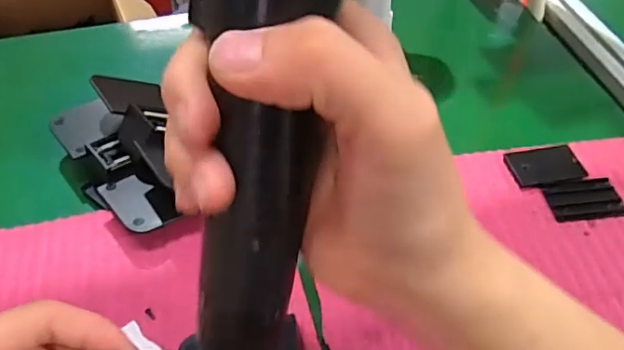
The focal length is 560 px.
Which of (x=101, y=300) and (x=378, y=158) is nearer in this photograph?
(x=378, y=158)

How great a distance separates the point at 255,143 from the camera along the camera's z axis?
0.556 ft

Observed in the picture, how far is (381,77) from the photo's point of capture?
13.2 centimetres

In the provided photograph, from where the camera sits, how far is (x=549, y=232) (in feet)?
1.33

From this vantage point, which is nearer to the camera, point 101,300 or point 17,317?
point 17,317

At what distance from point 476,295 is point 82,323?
16.1 cm

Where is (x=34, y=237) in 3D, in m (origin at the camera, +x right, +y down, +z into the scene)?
(-0.205, 0.047, 0.411)

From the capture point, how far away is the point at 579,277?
0.38m

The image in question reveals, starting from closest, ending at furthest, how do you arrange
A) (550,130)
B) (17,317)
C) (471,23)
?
1. (17,317)
2. (550,130)
3. (471,23)

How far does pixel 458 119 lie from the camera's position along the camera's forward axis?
1.661 ft

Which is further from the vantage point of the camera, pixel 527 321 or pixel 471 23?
pixel 471 23

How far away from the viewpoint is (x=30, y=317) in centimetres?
22.3

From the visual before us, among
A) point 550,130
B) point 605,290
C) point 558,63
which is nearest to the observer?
point 605,290

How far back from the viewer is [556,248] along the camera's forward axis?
0.39m

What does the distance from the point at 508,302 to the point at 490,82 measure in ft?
1.28

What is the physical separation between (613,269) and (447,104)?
206mm

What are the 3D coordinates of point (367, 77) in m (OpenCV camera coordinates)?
(0.013, -0.023, 0.131)

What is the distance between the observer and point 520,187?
1.415 ft

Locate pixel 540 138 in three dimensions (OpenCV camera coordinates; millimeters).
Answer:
(199, -32, 483)

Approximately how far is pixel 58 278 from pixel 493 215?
31.7 cm

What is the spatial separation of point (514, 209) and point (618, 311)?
0.318ft

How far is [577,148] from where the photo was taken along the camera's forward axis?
17.90 inches

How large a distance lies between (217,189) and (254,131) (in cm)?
2.1
